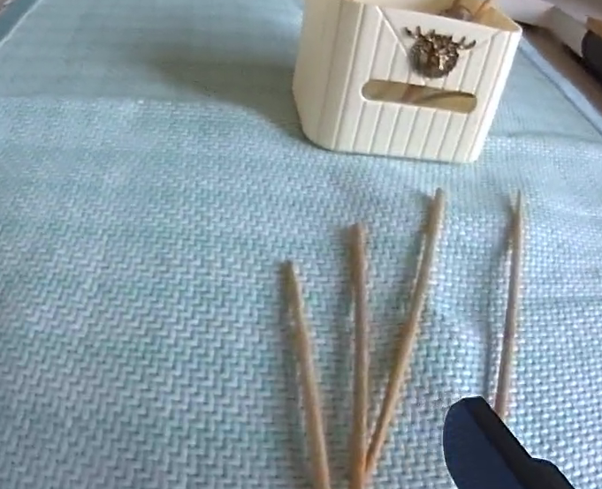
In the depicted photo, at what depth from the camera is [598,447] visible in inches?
10.43

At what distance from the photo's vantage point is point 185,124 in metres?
0.428

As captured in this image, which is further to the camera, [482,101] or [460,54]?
[482,101]

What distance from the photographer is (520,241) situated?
37.7 centimetres

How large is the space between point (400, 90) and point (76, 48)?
34.7 centimetres

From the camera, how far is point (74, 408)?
0.233m

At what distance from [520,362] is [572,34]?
720 millimetres

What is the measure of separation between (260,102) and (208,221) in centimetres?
16.7

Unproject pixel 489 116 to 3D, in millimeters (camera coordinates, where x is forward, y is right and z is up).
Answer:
(429, 159, 105)

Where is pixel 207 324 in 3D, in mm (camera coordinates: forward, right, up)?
(287, -49, -43)

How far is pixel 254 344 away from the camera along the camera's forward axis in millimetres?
282

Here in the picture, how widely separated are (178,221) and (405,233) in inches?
5.94

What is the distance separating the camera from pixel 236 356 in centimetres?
27.5

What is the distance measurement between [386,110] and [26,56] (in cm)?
37.3

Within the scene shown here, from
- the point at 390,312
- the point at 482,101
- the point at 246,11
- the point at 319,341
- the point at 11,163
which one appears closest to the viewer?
the point at 319,341

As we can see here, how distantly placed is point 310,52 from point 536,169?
0.237 m

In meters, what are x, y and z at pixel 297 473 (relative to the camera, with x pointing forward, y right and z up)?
(0.231, 0.001, -0.103)

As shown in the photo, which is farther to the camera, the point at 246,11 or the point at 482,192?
the point at 246,11

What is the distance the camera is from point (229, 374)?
0.266 metres

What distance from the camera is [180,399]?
250 millimetres

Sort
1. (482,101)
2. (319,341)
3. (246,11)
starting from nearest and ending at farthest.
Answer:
(319,341), (482,101), (246,11)

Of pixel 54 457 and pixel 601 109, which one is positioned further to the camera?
pixel 601 109

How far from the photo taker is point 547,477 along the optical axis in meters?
0.082
